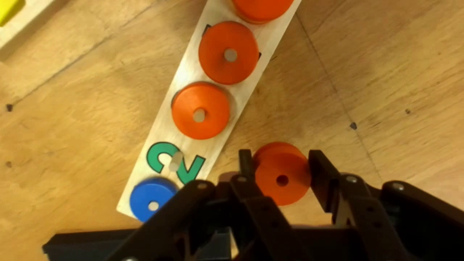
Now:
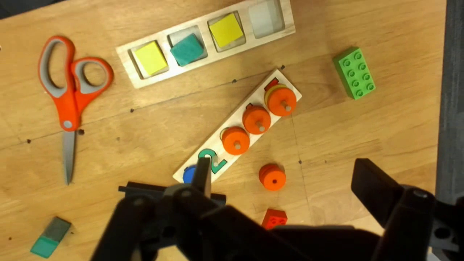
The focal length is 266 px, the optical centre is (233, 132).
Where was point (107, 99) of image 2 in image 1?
out of view
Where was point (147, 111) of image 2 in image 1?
[35, 101]
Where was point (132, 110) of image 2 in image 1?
[9, 107]
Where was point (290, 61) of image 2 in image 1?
out of view
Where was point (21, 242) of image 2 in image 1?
out of view
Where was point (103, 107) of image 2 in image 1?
out of view
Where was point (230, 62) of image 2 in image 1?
out of view
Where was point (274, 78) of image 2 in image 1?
out of view
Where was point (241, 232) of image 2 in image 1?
on the gripper
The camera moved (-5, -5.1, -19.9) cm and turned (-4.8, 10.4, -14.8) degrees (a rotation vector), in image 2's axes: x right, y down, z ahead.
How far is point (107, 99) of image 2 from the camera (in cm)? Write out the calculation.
Match in image 1: out of view, so can't triangulate
Depth: about 35.3 cm
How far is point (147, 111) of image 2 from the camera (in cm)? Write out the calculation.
Match in image 1: (35, 101)
Lens distortion: small
Corrected for the turn = (35, 101) rotated by (4.8, -10.4, 14.8) degrees = (-37, 4)
Disparity in x = -37 - 147 = -184 px
Pixels from centre = -37 - 233 = -270 px
Depth = (focal length * move right - pixels from centre * move ahead) / disparity = (266 * (-5) - (-270) * (-19.9)) / (-184) = (-1330 - 5373) / (-184) = -6703 / (-184) = 36.4 cm
